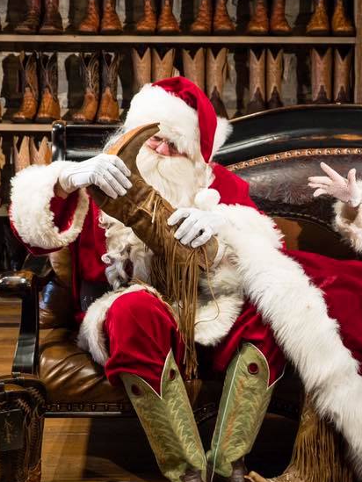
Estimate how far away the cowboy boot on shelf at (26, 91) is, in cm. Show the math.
Opposite edges: (32, 53), (24, 122)
True span: about 34.6 cm
Span in pixels = sqrt((32 - 24)^2 + (122 - 53)^2) = 69 px
Focal length: about 960 px
Depth = focal length * true span / span in pixels = 960 * 34.6 / 69 = 481.4 cm
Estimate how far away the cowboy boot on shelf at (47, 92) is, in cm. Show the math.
Opposite edges: (47, 53), (47, 123)
True span: about 34.4 cm
Span in pixels = 123 - 53 = 70 px
Depth = focal length * true span / span in pixels = 960 * 34.4 / 70 = 471.8 cm
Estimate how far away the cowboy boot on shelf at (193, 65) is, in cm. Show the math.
Opposite edges: (201, 47), (202, 89)
True span: about 20.7 cm
Span in pixels = sqrt((202 - 201)^2 + (89 - 47)^2) = 42 px
Depth = focal length * true span / span in pixels = 960 * 20.7 / 42 = 473.1 cm
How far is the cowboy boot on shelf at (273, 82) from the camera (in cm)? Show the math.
Opposite edges: (274, 48), (274, 108)
True span: about 29.5 cm
Span in pixels = 108 - 48 = 60 px
Depth = focal length * true span / span in pixels = 960 * 29.5 / 60 = 472.0 cm
